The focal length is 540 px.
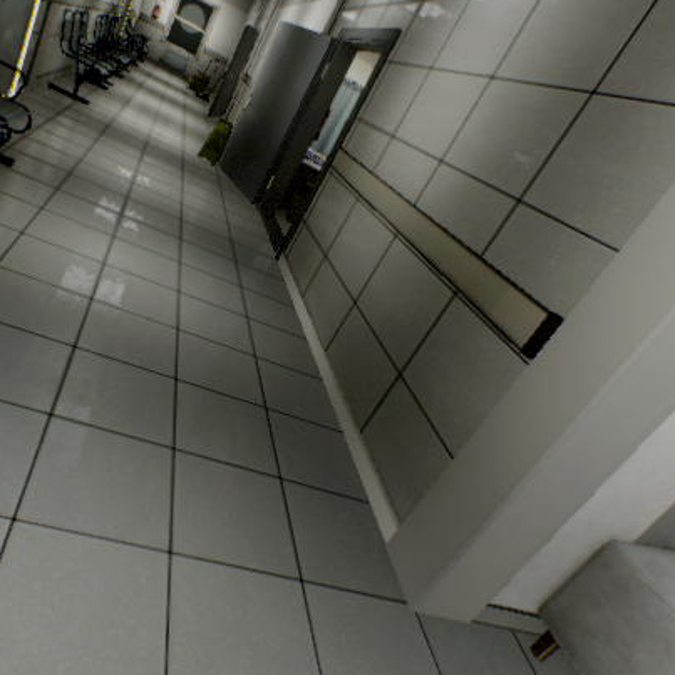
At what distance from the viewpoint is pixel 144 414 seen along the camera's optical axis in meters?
2.24

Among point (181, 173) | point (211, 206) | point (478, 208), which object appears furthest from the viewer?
point (181, 173)

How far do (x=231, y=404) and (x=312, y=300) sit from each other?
1.56 metres

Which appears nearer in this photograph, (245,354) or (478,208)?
(478,208)

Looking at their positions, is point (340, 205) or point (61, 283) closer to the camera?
point (61, 283)

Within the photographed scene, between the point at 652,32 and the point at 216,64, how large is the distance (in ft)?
56.5

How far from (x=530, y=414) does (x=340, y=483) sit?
1.00 meters

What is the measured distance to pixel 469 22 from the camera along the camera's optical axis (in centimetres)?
337

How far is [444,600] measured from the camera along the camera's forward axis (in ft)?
7.13

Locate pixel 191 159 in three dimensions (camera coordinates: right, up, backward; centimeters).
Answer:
(-200, 242, -698)

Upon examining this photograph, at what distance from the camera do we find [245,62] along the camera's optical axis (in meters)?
12.3

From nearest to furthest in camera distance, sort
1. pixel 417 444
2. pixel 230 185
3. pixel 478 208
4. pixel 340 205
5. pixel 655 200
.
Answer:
pixel 655 200 → pixel 417 444 → pixel 478 208 → pixel 340 205 → pixel 230 185

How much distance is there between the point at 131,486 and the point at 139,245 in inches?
90.2

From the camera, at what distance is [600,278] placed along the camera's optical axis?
192 cm

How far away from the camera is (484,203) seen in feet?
8.67

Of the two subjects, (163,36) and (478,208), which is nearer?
(478,208)

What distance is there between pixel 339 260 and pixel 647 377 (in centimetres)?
238

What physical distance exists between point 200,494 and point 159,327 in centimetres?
119

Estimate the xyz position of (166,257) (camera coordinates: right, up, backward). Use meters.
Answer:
(-1.27, 0.59, -3.77)

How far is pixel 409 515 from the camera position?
7.65 ft

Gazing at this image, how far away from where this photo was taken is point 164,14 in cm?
1552

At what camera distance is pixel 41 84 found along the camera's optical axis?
6.34 m

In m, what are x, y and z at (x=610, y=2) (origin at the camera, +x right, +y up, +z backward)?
(1.13, 1.42, -2.37)
